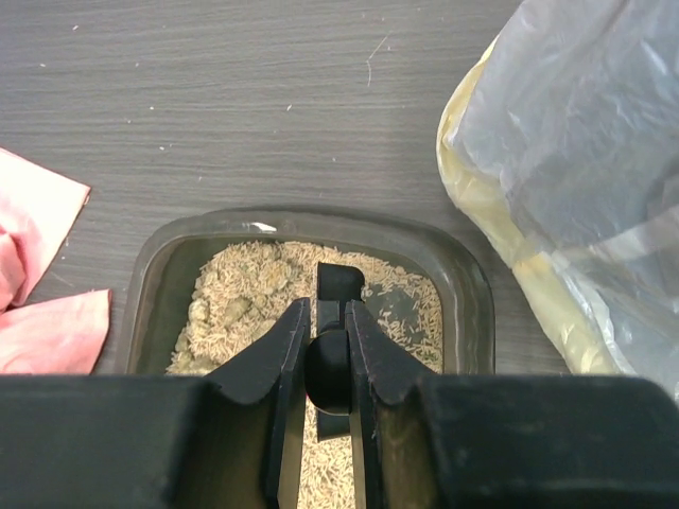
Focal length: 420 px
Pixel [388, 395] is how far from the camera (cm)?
4.0 cm
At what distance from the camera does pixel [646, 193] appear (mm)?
119 mm
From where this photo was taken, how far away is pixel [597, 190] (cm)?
13.6 cm
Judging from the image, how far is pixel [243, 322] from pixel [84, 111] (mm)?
323 mm
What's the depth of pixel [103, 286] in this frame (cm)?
41.1 cm
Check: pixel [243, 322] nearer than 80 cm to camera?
Yep
